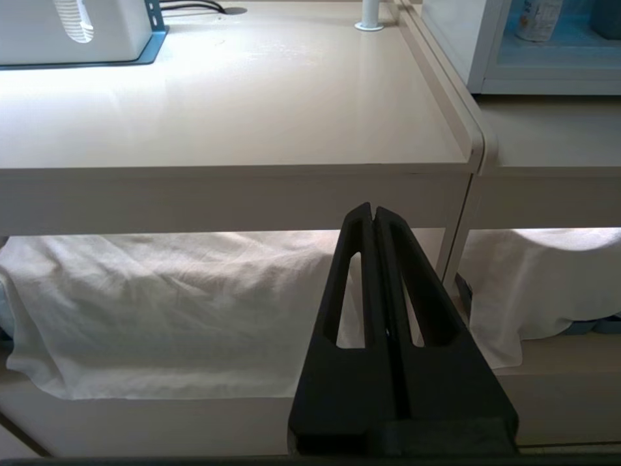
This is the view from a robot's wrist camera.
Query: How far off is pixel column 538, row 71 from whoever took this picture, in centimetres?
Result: 54.4
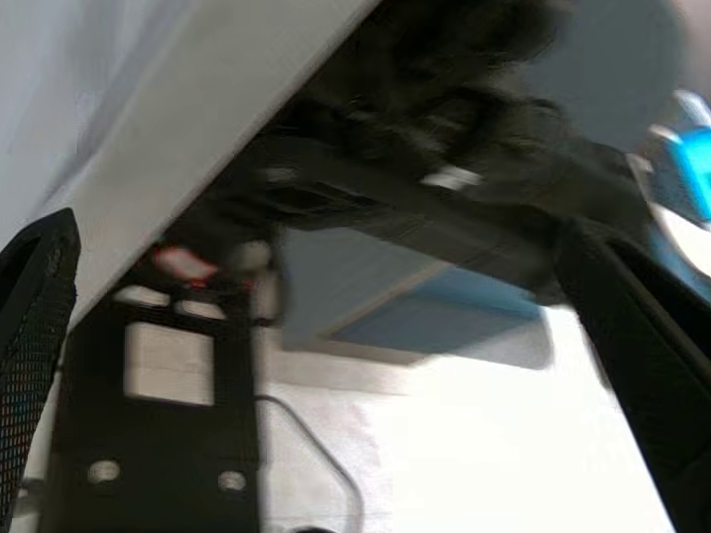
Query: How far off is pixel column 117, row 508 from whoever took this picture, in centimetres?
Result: 39.2
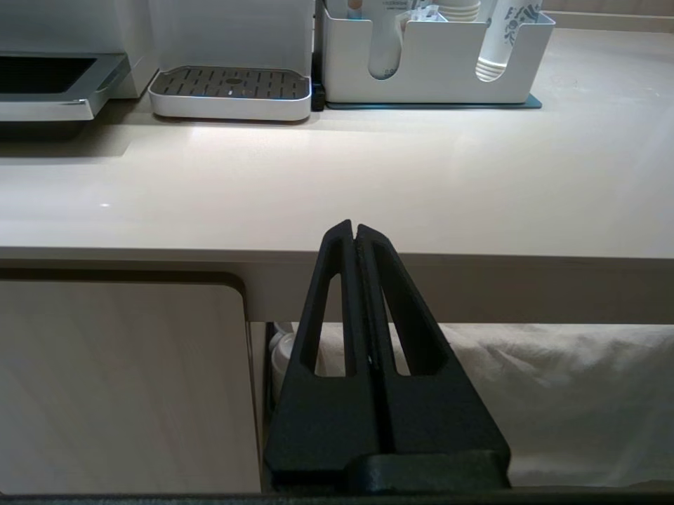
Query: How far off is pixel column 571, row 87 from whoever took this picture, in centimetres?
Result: 70.4
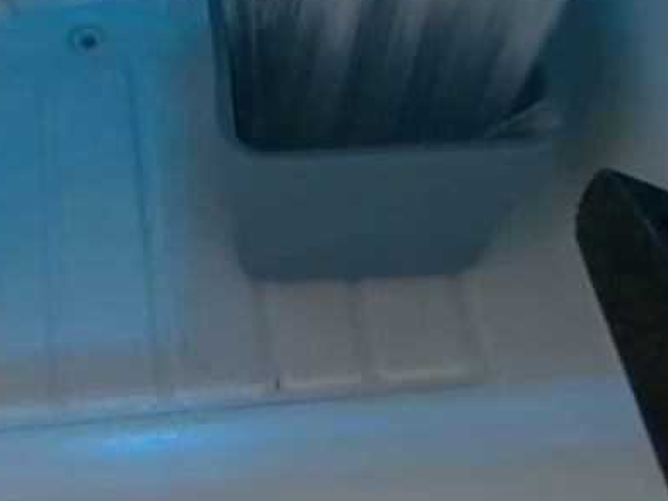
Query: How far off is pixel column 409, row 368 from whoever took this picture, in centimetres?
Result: 32.9
